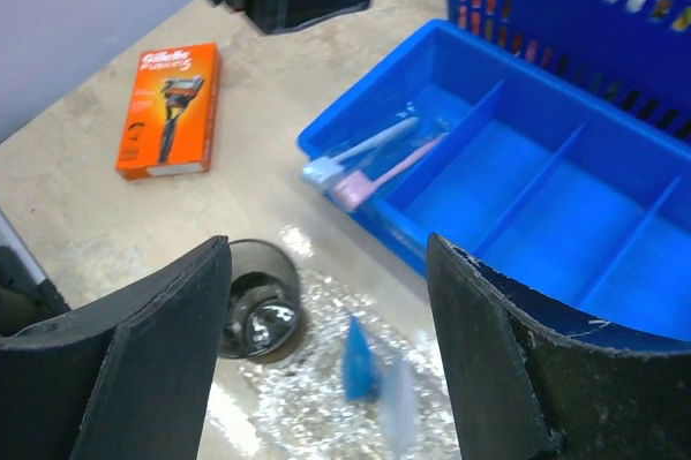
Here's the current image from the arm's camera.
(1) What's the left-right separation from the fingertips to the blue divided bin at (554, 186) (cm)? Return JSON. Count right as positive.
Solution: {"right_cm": 21.3}
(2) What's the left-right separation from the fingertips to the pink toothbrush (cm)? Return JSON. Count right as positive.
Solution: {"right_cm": 1.8}
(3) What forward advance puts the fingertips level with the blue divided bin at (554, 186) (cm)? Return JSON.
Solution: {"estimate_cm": 19.6}
